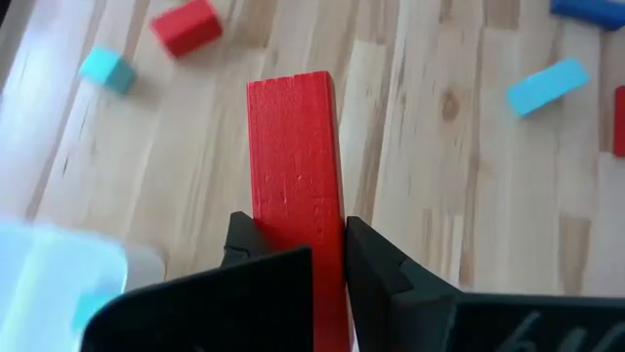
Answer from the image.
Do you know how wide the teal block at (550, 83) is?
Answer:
0.03 m
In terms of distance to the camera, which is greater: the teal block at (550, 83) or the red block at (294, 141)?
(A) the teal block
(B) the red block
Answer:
A
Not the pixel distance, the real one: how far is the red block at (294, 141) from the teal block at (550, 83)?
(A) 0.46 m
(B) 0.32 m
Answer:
B
